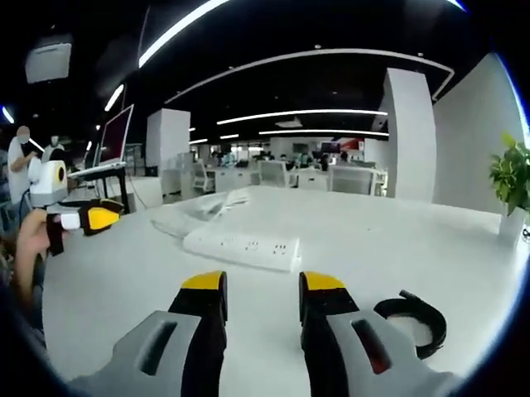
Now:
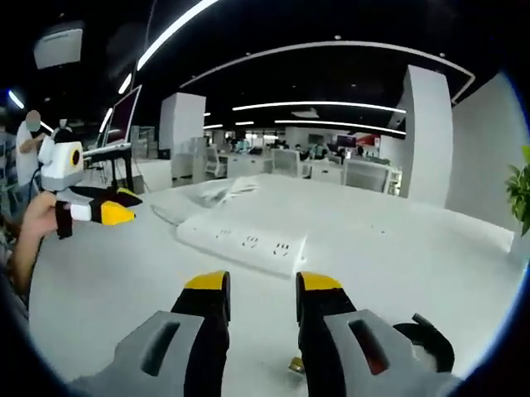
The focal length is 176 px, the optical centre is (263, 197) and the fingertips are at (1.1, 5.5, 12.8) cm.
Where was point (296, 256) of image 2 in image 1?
[293, 255]
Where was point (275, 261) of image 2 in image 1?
[274, 260]
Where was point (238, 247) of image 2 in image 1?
[241, 252]
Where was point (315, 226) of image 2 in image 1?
[307, 229]
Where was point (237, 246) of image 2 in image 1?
[240, 251]
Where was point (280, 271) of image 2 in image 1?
[279, 268]
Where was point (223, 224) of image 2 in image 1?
[224, 234]
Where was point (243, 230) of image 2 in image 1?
[244, 237]
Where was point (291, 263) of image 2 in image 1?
[289, 261]
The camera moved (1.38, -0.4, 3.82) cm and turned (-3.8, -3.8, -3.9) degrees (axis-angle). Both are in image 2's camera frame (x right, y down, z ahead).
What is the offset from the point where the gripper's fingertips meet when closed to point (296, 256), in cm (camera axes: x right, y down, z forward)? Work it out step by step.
Same point in image 1: (293, 255)
Lens distortion: small
With the camera's turn undone = (293, 255) rotated by (3.8, 3.8, 3.9) degrees = (301, 245)
Parallax in y = 245 - 256 = -11 px
Pixels from centre = 245 - 197 = 48 px
Depth = (focal length * move down - pixels from centre * move ahead) / parallax = (176 * (-0.4) - 48 * 3.82) / (-11) = (-70.4 - 183.36) / (-11) = -253.76 / (-11) = 23.1 cm
Right of the camera ~ 4.6 cm
Down from the camera ~ 8.1 cm
From the fingertips = (right, down, depth) - fingertips = (4.6, 8.1, 23.1) - (1.1, 5.5, 12.8) = (3.5, 2.6, 10.3) cm
If I closed now, would that point be between the fingertips? no
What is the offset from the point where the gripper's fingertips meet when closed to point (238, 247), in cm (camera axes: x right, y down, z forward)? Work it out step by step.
Same point in image 1: (241, 252)
Lens distortion: small
With the camera's turn undone = (241, 252) rotated by (3.8, 3.8, 3.9) degrees = (250, 238)
Parallax in x = 250 - 238 = 12 px
Pixels from centre = 250 - 263 = -13 px
Depth = (focal length * move right - pixels from centre * move ahead) / parallax = (176 * 1.38 - (-13) * 3.82) / 12 = (242.88 - (-49.66)) / 12 = 292.54 / 12 = 24.4 cm
Right of the camera ~ -3.7 cm
Down from the camera ~ 7.2 cm
From the fingertips = (right, down, depth) - fingertips = (-3.7, 7.2, 24.4) - (1.1, 5.5, 12.8) = (-4.8, 1.7, 11.6) cm
If I closed now, would that point be between the fingertips? no
